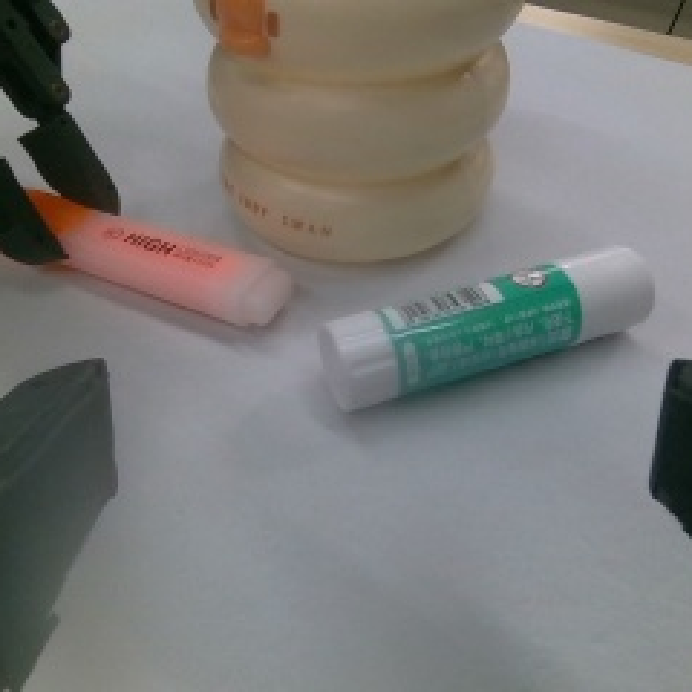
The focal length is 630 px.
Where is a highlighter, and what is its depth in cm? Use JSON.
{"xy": [226, 281], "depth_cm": 19.4}
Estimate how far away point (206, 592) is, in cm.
14.0
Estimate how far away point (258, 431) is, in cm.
17.1
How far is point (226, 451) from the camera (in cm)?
16.7
